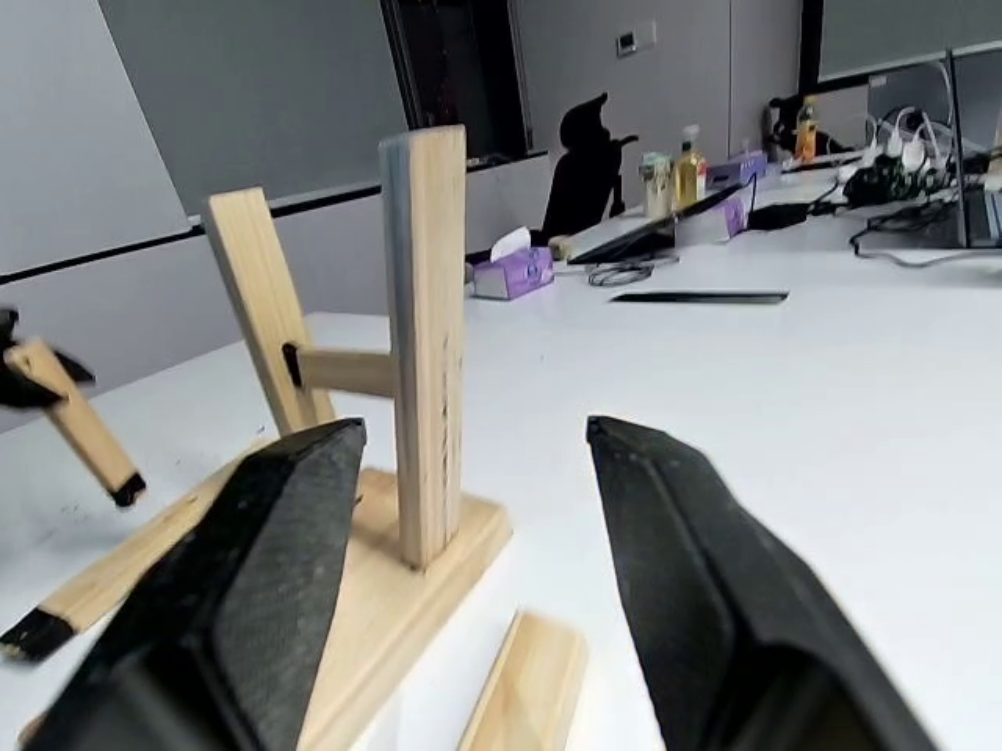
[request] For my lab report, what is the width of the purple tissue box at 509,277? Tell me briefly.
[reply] Roughly 6.7 centimetres.
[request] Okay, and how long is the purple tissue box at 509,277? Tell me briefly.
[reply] About 14.2 centimetres.
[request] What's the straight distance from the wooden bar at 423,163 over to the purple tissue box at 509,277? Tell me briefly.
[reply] 62.8 centimetres
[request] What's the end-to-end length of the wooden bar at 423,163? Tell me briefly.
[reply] Somewhere around 21.1 centimetres.
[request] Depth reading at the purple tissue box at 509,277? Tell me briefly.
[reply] Maybe 79.3 centimetres.
